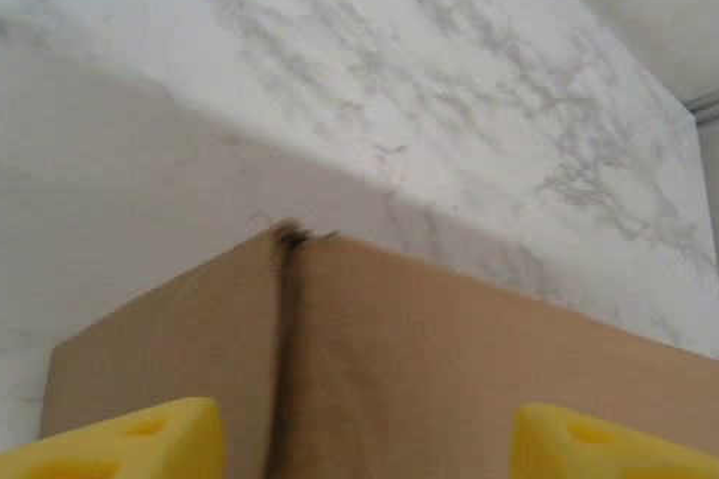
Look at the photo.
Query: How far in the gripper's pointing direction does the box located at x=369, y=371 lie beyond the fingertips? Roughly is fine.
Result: Around 2 cm forward.
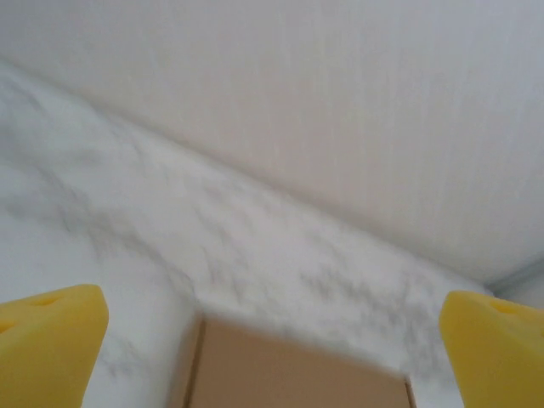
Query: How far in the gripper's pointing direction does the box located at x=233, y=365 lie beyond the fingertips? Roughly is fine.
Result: Around 13 cm forward.
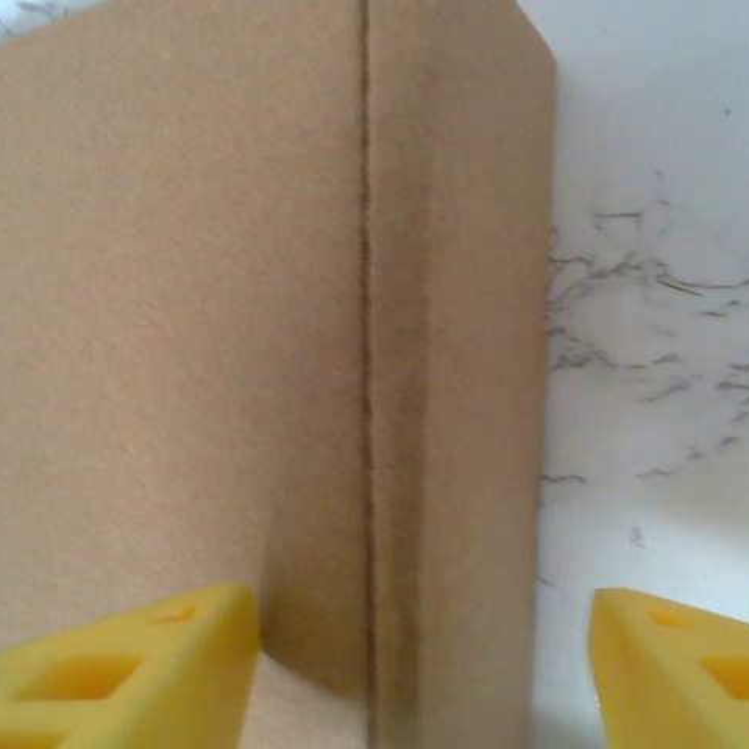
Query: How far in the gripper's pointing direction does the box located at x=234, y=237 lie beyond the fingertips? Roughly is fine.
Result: Around 2 cm forward.
